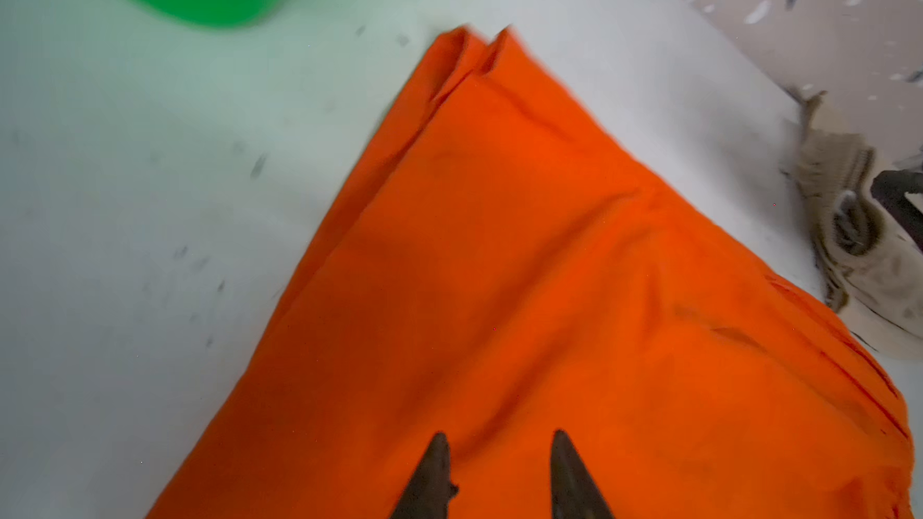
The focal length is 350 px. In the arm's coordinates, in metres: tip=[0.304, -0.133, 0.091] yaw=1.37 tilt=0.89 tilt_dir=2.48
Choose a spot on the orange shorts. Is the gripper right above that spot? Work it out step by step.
Orange shorts: pixel (541, 293)
Going straight down, the gripper lands at: (410, 413)
Offset right in the picture ≈ 0.071 m
Offset up in the picture ≈ 0.056 m
Picture right, in the arm's axes = (cos(yaw), sin(yaw)) = (cos(1.37), sin(1.37)) = (0.199, 0.980)
Picture up, in the arm's axes = (-sin(yaw), cos(yaw)) = (-0.980, 0.199)
Move = offset right × picture right + offset up × picture up = 0.071 × (0.199, 0.980) + 0.056 × (-0.980, 0.199) = (-0.041, 0.081) m
Goal = tip + move = (0.304, -0.133) + (-0.041, 0.081) = (0.263, -0.052) m
Distance to move = √((-0.041)² + 0.081²) = 0.091 m
Lined up (within 0.02 m)? 0.091 ≥ 0.02, so no
